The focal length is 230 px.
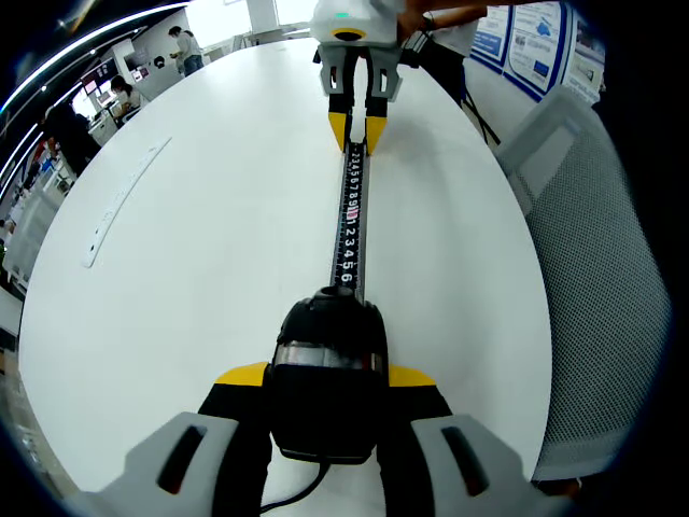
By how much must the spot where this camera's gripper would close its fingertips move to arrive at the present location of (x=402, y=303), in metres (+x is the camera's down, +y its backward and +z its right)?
(-0.029, -0.043, 0.045)

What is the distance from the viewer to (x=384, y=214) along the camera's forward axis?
0.196 metres

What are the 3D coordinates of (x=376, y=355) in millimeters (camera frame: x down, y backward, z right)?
(31, -70, 14)

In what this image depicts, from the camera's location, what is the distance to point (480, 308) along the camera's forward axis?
0.502 feet

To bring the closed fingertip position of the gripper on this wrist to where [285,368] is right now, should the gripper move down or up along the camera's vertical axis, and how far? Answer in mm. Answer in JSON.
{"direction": "up", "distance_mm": 25}

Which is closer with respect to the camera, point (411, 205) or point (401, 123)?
point (411, 205)

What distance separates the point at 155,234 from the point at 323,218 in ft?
0.638

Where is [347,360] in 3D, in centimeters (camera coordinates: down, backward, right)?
(3.0, -6.6, 0.4)

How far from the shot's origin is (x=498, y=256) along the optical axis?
17.4 cm

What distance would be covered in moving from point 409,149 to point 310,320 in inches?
9.99

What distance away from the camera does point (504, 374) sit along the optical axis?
126mm

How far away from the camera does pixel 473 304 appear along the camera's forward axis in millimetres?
155

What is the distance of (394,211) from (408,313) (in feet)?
0.307

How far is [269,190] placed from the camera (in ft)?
0.704

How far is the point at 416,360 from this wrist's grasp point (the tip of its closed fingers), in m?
0.058

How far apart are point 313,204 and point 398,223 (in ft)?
0.258

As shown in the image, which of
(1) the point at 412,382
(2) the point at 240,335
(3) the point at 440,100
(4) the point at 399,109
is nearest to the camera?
(1) the point at 412,382

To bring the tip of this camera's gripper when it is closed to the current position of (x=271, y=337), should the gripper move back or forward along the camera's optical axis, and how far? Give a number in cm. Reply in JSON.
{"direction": "forward", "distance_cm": 3.4}

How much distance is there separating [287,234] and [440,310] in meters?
0.138

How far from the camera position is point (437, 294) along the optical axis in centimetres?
16.1

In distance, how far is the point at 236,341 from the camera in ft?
0.482

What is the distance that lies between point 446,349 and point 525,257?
0.451 ft

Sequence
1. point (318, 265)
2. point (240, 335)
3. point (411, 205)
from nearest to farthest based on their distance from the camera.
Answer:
point (240, 335), point (318, 265), point (411, 205)

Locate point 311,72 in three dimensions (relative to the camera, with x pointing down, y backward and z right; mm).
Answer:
(-486, -428, -61)

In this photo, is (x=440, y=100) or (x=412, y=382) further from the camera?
(x=440, y=100)

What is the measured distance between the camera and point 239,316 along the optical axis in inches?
6.14

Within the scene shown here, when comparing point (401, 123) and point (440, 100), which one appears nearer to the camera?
point (401, 123)
